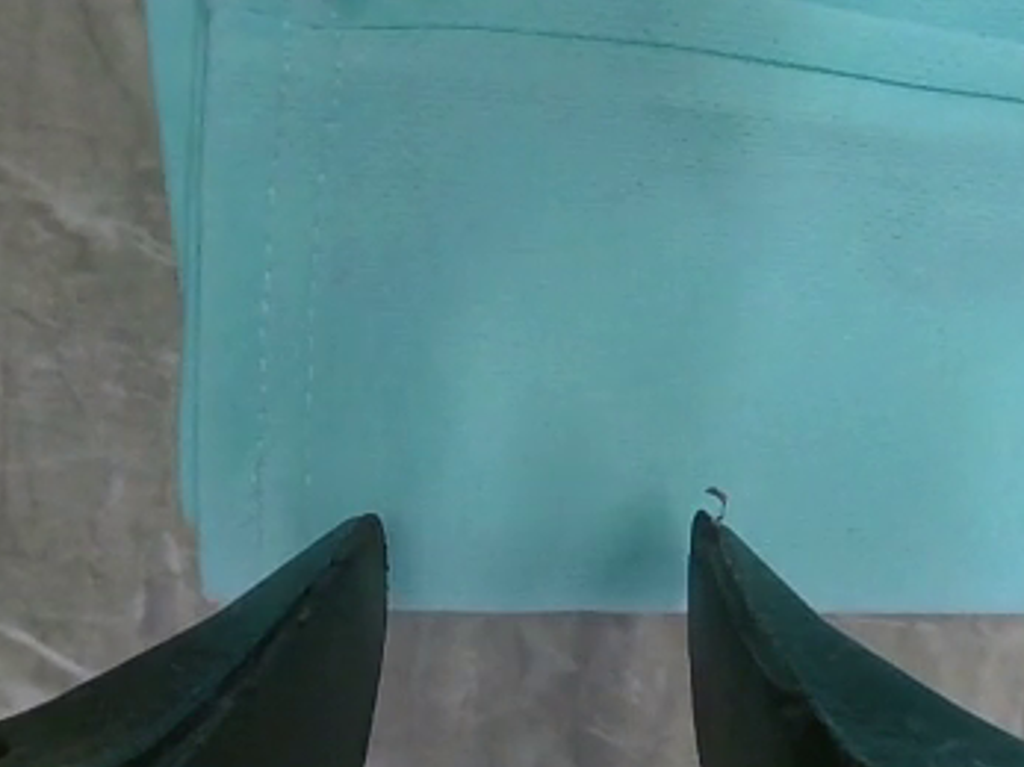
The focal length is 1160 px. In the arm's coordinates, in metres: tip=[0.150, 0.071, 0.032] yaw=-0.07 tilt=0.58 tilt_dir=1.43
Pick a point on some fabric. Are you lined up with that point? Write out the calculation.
Fabric: at (913, 128)
Spot straight below the gripper: (530, 477)
Error right in the picture ≈ 0.054 m
Error up in the picture ≈ 0.051 m
Picture right, in the arm's axes = (cos(yaw), sin(yaw)) = (cos(-0.07), sin(-0.07)) = (0.998, -0.070)
Picture up, in the arm's axes = (-sin(yaw), cos(yaw)) = (0.070, 0.998)
Move = error right × picture right + error up × picture up = 0.054 × (0.998, -0.070) + 0.051 × (0.070, 0.998) = (0.057, 0.047) m
Goal = tip + move = (0.150, 0.071) + (0.057, 0.047) = (0.207, 0.118) m
Distance to move = √(0.057² + 0.047²) = 0.074 m
Lined up (within 0.02 m)? 0.074 ≥ 0.02, so no
